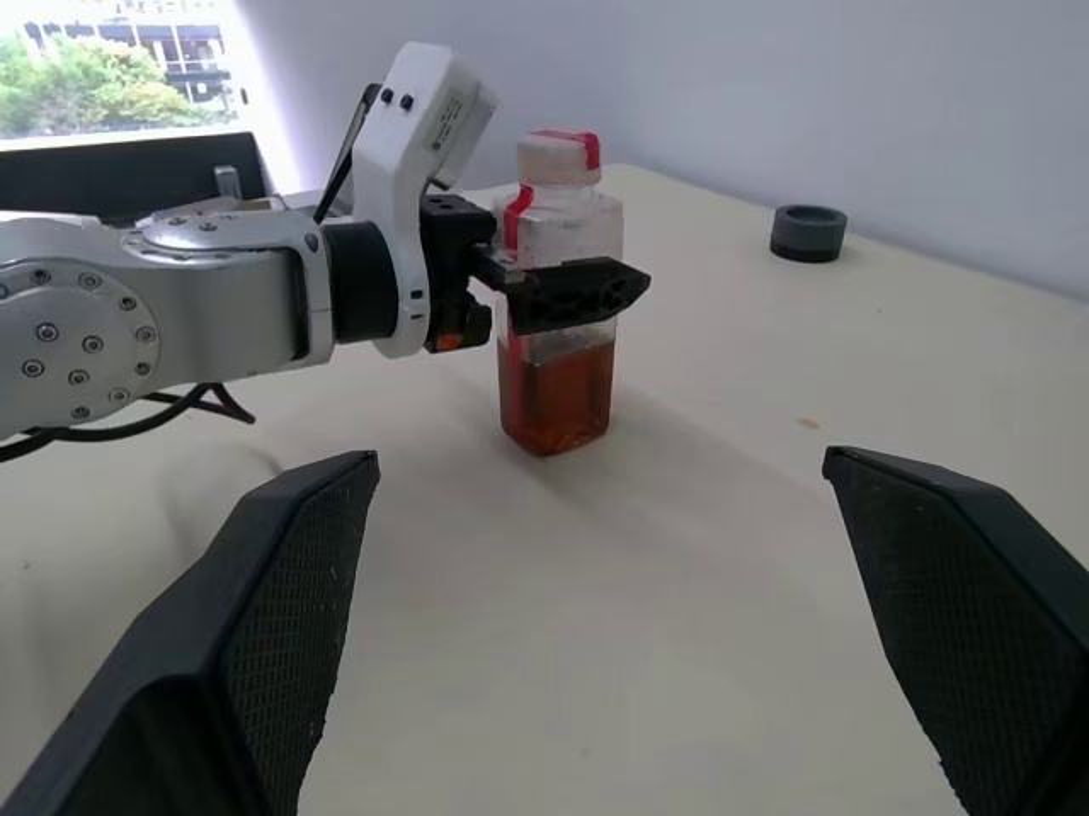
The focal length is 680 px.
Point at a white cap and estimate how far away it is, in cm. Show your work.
Position in the image: (553, 157)
Edge pixels: (518, 157), (599, 157)
Size in pixels = 599 - 518 = 81 px
Physical size: about 3.5 cm
Distance = focal length * physical size / size in pixels = 680 * 3.5 / 81 = 29.4 cm
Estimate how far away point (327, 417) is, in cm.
39.7
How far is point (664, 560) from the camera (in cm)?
29.9
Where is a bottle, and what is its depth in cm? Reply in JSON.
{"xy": [553, 373], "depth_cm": 33.3}
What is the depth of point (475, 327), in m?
0.301
